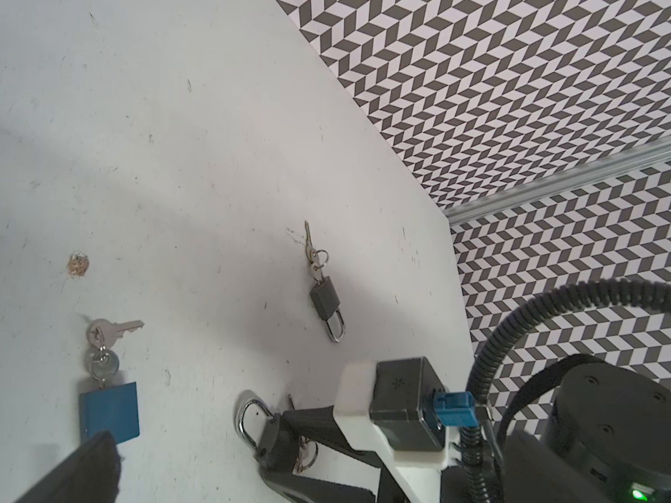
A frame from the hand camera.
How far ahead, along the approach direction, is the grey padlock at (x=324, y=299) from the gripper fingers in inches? About 9.5 in.
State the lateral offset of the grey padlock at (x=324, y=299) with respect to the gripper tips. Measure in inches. Right: 0.9 in.
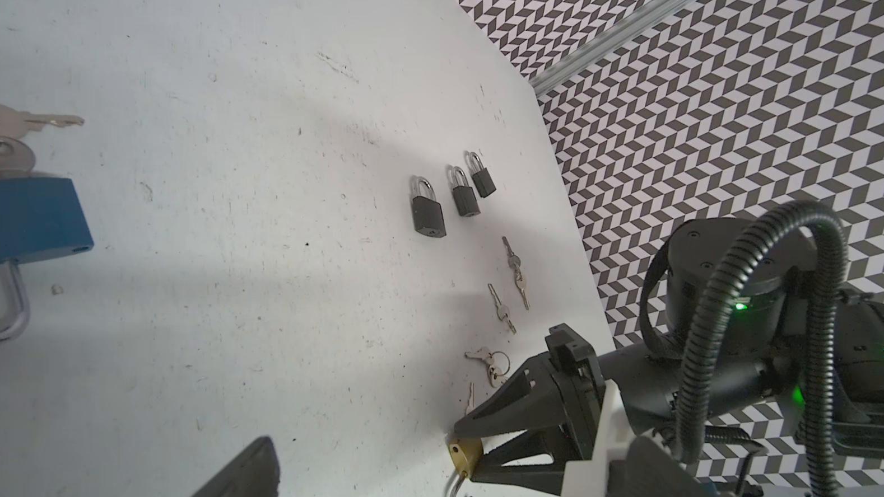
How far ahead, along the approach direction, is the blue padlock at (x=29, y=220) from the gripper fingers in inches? About 2.1 in.
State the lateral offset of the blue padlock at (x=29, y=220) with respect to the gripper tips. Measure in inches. Left: 5.3 in.
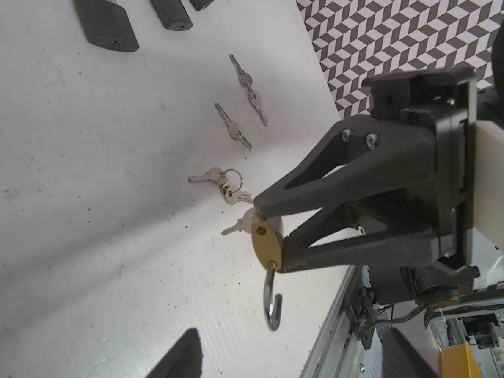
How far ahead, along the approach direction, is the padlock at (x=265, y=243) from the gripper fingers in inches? About 1.5 in.
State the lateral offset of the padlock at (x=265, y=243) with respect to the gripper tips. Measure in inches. Left: 0.3 in.
